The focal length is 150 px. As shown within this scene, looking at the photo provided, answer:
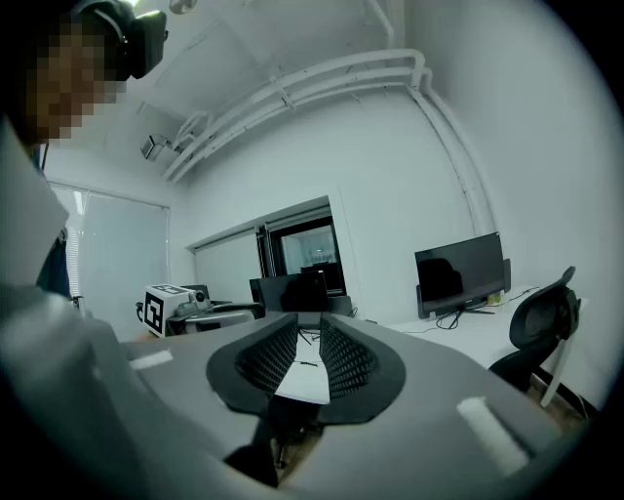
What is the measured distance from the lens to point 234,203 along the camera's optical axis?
4.992 ft

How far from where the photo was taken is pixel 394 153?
1004 mm

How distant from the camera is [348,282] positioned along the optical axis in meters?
1.06

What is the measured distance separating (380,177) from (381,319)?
109.1cm

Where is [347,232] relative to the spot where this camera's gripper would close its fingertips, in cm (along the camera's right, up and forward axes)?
(27.7, 15.5, 97.8)

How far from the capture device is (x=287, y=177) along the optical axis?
130.8 cm

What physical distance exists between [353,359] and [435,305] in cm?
97.3

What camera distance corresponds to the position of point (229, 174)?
1.61m

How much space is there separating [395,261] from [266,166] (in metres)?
1.49

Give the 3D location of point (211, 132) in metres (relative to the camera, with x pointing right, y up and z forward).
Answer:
(-1.119, 1.270, 1.207)

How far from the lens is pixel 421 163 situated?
36.70 inches

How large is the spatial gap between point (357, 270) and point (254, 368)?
1.07m

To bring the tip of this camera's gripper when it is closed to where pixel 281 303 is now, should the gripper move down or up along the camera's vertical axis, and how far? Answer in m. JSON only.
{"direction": "down", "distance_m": 0.357}

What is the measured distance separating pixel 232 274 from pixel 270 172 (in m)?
1.26

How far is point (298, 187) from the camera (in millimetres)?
1259

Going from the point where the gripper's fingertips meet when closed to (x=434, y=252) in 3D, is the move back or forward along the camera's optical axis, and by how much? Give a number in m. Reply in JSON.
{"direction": "forward", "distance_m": 0.595}

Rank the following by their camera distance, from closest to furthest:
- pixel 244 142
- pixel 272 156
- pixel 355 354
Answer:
pixel 355 354
pixel 272 156
pixel 244 142

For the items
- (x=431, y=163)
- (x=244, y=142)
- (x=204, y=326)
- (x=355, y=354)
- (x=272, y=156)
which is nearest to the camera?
(x=355, y=354)

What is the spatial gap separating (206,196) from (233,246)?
0.87 m

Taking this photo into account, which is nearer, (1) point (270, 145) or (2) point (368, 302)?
(2) point (368, 302)

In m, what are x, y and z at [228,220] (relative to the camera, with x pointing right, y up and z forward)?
(-0.942, 0.298, 1.534)

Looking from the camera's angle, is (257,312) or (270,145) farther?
(270,145)

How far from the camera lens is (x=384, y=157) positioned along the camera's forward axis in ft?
3.38

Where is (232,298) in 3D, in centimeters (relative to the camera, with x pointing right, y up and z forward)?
(-98.0, -64.3, 164.7)

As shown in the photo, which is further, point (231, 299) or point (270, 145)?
point (231, 299)

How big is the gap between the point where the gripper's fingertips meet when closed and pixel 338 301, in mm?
961

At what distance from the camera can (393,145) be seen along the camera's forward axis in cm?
100.8
